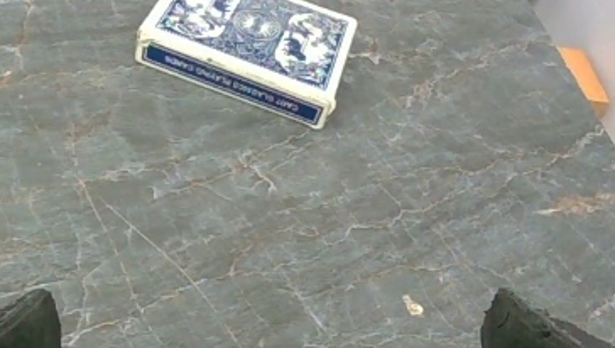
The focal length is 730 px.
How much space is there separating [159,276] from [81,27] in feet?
0.45

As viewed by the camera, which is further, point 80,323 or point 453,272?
point 453,272

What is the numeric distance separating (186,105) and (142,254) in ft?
0.27

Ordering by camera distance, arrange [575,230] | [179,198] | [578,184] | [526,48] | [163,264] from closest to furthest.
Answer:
[163,264]
[179,198]
[575,230]
[578,184]
[526,48]

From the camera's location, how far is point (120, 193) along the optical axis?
27.8 centimetres

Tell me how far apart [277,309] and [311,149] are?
8.6 cm

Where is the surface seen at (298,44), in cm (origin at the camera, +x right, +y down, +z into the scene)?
(-0.5, -5.9, 33.9)

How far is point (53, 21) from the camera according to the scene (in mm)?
333

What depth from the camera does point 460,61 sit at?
15.79 inches

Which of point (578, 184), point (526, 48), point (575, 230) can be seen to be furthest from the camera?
point (526, 48)

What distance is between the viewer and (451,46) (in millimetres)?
409

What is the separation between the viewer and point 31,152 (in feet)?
0.92

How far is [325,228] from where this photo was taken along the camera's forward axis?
29.5cm

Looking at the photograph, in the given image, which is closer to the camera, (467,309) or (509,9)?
(467,309)

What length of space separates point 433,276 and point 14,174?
0.17 m

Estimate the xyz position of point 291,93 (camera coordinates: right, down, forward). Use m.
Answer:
(-0.007, -0.035, 0.322)

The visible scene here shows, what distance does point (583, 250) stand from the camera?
330 mm

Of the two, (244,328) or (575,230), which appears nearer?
(244,328)

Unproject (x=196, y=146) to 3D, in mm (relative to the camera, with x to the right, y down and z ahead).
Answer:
(-47, -11, 306)

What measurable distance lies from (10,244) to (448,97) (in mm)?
225

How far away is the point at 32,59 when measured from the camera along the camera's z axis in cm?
31.3

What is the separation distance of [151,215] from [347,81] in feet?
0.43

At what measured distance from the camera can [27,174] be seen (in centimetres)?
27.2
